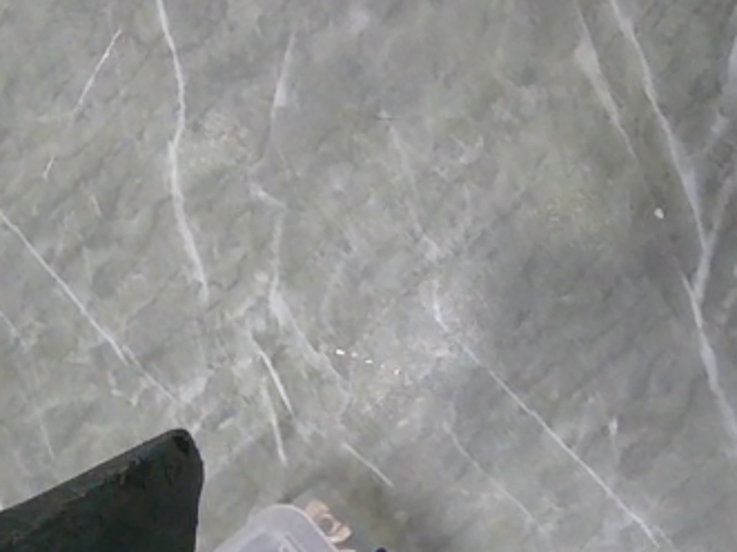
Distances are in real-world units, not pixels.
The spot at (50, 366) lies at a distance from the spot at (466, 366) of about 5.2 inches.
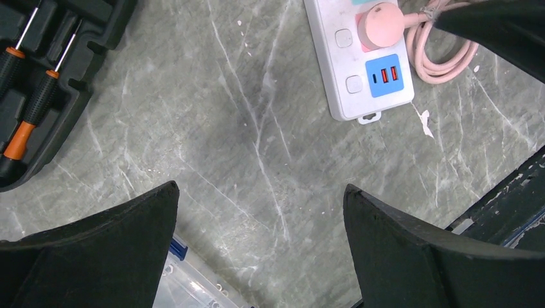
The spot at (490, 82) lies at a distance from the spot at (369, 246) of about 12.4 inches.
